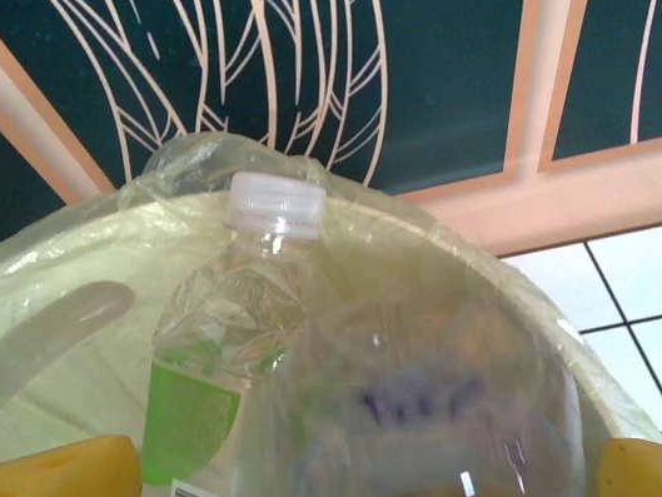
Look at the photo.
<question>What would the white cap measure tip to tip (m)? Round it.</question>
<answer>0.03 m</answer>
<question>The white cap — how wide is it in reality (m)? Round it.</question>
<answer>0.02 m</answer>
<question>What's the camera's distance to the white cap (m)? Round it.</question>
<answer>0.17 m</answer>
